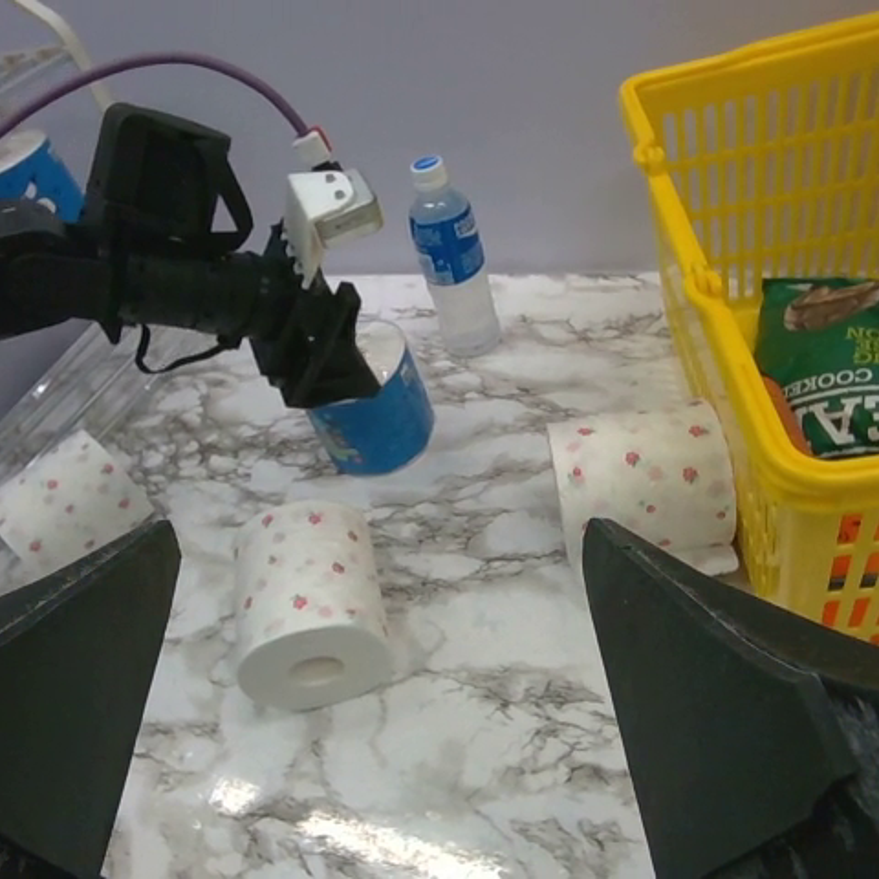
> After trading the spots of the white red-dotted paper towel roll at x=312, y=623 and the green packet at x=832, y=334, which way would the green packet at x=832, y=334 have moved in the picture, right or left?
Left.
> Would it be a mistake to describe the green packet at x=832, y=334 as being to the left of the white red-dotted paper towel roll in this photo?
Yes.
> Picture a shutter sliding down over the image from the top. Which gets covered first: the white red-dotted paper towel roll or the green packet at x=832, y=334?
The green packet.
